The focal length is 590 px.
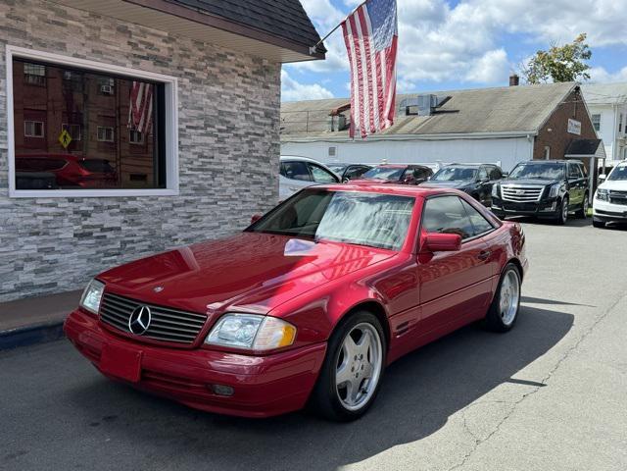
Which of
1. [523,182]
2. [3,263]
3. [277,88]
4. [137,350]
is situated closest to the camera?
[137,350]

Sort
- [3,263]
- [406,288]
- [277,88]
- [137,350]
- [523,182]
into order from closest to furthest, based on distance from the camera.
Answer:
[137,350]
[406,288]
[3,263]
[277,88]
[523,182]

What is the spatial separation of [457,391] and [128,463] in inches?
91.1

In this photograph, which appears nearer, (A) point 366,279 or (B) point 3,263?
(A) point 366,279

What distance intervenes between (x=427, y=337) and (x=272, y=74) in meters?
6.03

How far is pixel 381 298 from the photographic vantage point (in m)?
3.83

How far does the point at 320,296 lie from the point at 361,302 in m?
0.32

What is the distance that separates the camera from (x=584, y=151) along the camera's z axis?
97.5 feet

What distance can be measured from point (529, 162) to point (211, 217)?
13.0 metres

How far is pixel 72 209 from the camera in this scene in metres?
6.69

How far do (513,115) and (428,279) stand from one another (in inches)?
1070

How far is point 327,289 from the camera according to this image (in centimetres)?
353

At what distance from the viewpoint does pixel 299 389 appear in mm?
3293

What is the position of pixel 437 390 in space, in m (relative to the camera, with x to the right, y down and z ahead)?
(0.90, 1.12, 4.28)

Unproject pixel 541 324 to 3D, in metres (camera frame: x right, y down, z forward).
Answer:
(2.36, 0.92, 6.11)

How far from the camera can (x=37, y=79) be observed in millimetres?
6457

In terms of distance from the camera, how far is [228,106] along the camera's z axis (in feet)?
28.0

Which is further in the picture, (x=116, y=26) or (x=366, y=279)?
(x=116, y=26)

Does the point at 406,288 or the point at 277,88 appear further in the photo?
the point at 277,88

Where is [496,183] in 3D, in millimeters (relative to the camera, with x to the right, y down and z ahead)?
(5447, -1563, 17609)

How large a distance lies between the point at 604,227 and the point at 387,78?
9.77 metres

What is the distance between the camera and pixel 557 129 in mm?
29703

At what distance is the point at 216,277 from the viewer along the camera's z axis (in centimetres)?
373
